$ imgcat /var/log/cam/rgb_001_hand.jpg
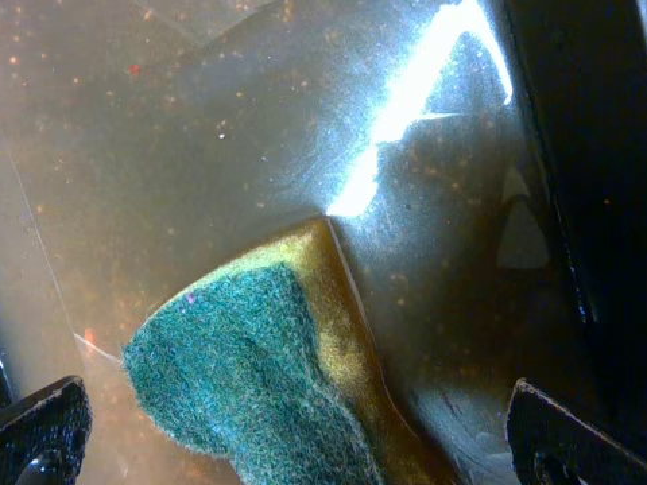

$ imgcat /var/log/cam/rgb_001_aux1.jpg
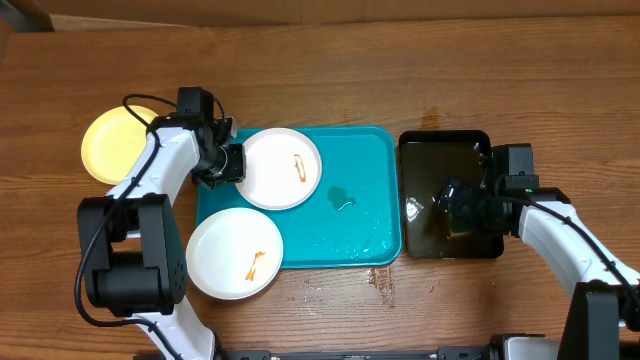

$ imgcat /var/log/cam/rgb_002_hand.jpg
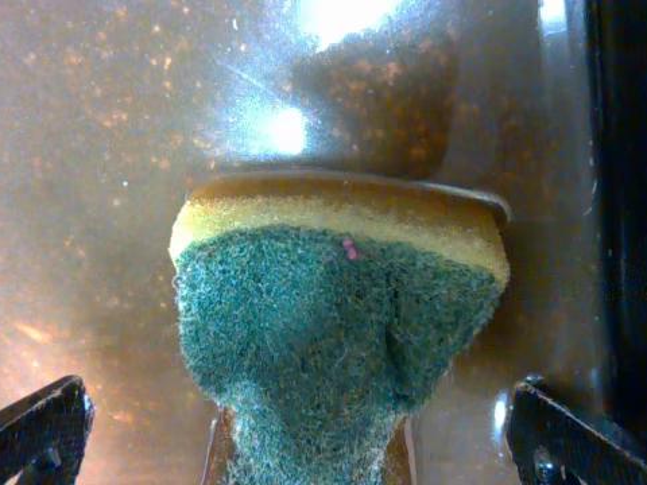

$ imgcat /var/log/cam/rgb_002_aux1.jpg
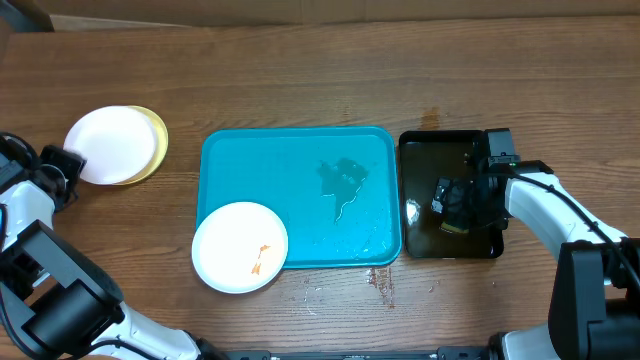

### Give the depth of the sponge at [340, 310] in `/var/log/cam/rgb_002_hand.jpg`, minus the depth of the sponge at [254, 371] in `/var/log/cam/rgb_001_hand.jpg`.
-3.0 centimeters

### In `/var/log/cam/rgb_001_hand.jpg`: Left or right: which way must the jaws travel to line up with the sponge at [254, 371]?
Left

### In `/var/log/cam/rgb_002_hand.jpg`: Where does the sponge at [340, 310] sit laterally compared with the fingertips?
Right: 0.8 centimeters

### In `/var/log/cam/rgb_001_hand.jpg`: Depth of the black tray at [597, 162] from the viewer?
7.3 centimeters

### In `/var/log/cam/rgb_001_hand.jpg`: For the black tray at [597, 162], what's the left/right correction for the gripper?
Right: 5.1 centimeters

